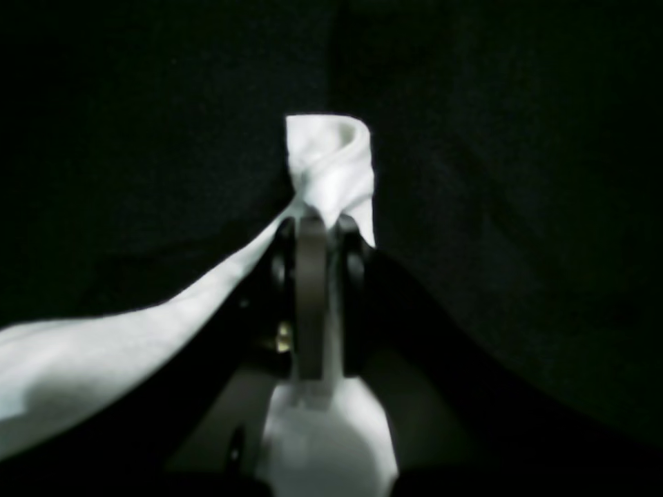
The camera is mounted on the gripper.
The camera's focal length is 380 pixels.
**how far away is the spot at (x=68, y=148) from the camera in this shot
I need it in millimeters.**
Somewhere near 109mm.

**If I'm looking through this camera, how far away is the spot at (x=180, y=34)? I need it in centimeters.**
I'd estimate 10.9cm.

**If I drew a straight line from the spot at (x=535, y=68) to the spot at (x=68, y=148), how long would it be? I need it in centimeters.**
I'd say 14.2cm.

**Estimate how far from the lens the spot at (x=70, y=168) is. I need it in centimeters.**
Around 10.9cm.

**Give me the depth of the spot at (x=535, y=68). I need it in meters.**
Roughly 0.117m.

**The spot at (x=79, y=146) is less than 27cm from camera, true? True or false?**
true

